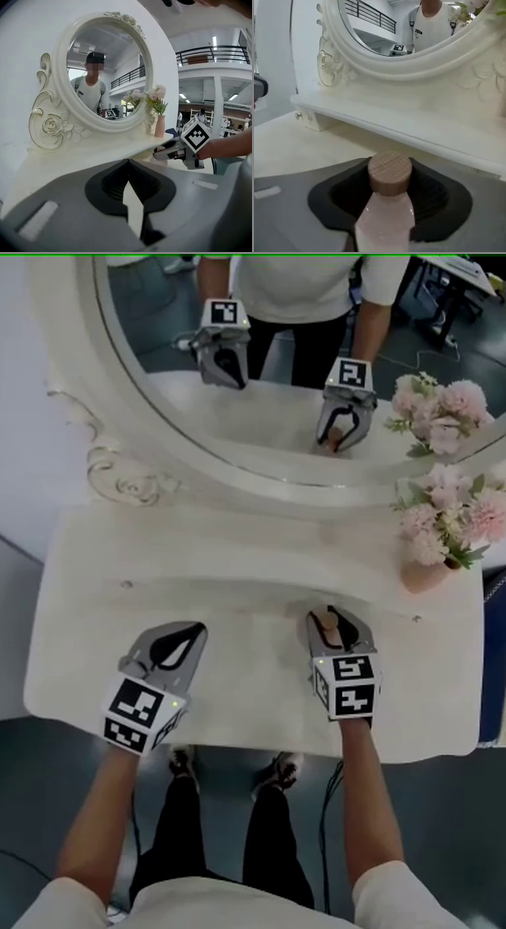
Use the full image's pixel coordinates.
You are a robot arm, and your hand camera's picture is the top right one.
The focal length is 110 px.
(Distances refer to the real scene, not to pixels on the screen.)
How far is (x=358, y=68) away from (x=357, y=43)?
0.250 feet

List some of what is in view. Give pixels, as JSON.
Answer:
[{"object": "wooden cork stopper", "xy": [391, 174]}, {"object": "small container", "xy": [384, 218]}]

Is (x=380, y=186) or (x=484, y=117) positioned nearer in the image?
(x=380, y=186)

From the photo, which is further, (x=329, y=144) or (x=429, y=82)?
(x=329, y=144)

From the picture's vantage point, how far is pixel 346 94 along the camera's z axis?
33.4cm

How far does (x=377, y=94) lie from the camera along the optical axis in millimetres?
273

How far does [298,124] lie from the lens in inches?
14.51

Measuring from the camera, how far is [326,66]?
12.46 inches

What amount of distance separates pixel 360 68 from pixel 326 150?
0.714 feet

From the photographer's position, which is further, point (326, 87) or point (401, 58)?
point (326, 87)

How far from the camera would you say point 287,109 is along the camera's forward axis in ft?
2.342

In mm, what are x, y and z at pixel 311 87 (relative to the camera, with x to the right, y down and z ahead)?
(-358, -185, 510)

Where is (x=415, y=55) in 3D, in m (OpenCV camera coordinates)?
(0.064, -0.129, 0.172)

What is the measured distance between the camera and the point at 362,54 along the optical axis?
228 mm

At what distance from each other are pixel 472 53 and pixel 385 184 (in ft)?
0.676

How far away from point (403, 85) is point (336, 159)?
220mm

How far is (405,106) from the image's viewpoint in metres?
0.236

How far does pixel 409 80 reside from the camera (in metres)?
0.201
